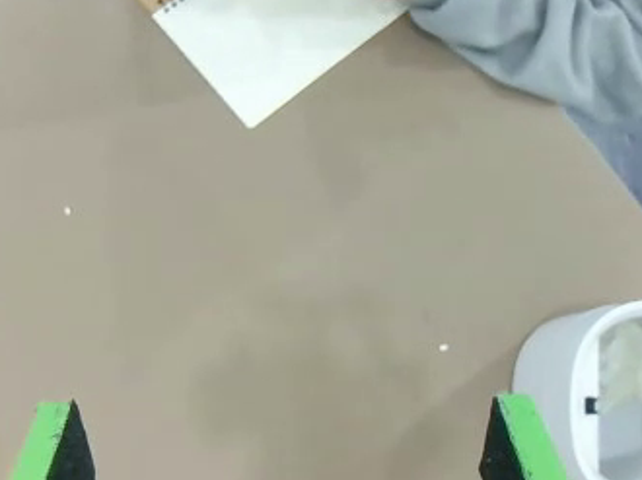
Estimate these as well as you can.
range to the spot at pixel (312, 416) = 54 cm
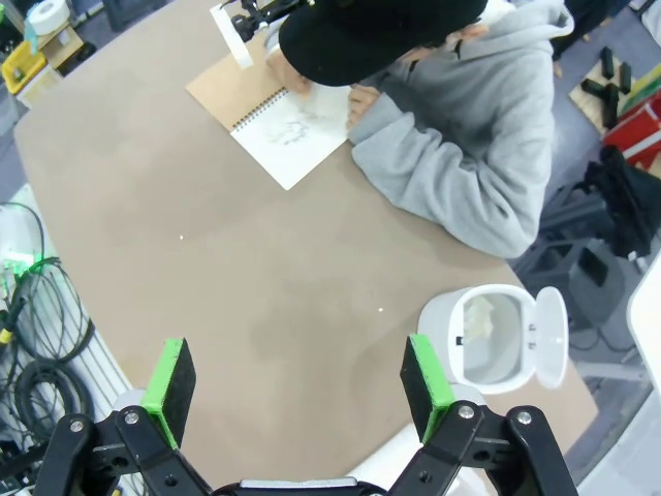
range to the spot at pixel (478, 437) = 9 cm
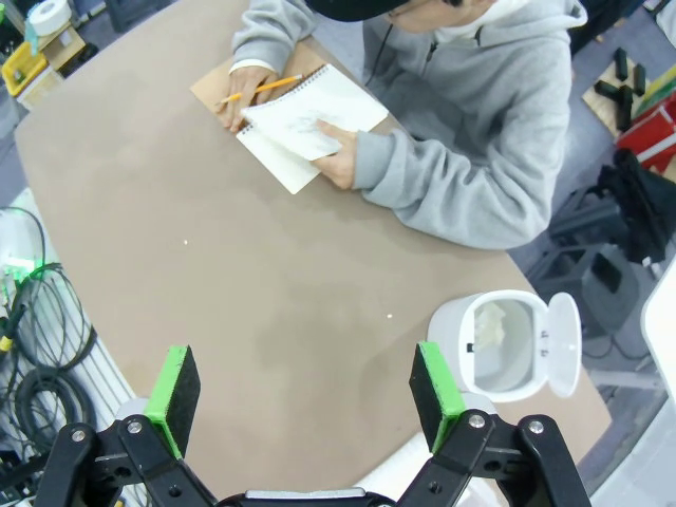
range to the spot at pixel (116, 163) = 57 cm
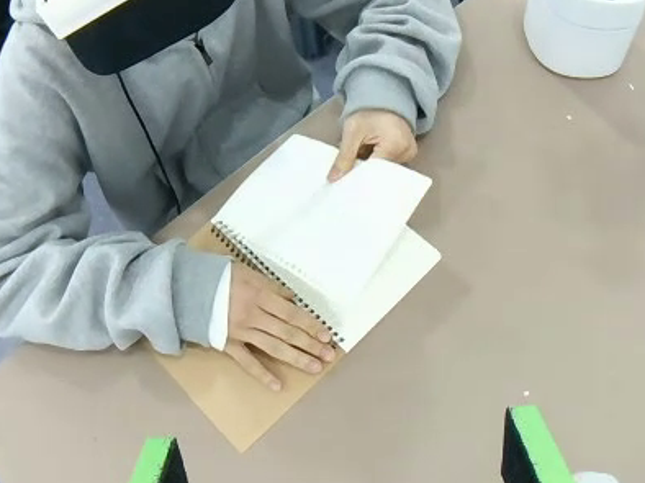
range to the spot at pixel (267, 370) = 56 cm
